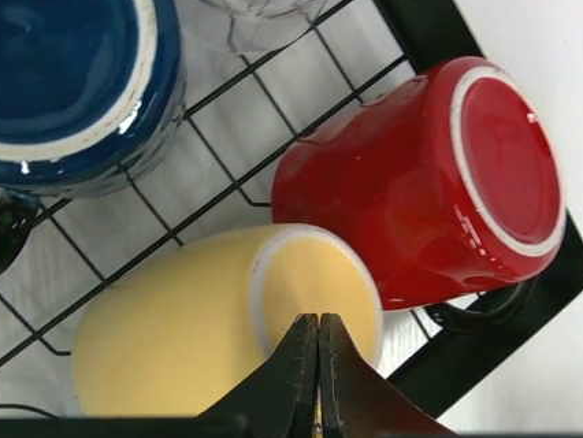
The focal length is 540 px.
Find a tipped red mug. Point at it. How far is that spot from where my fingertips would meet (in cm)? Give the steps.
Where the fingertips would meet: pixel (318, 328), depth: about 14.9 cm
Tipped red mug: pixel (431, 190), depth: about 16.8 cm
Forward = object depth - fingertip depth = 16.8 - 14.9 = 1.9 cm
Right of the fingertips: about 3.6 cm
Down from the fingertips: about -4.1 cm
Distance = sqrt(forward^2 + right^2 + down^2) = sqrt(1.9^2 + 3.6^2 + (-4.1)^2) = 5.8 cm
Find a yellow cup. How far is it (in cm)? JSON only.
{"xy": [185, 341], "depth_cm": 15.7}
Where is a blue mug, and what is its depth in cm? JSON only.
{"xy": [7, 40], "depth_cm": 13.4}
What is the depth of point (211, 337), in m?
0.150
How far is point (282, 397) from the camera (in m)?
0.088
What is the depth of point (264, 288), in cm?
14.6
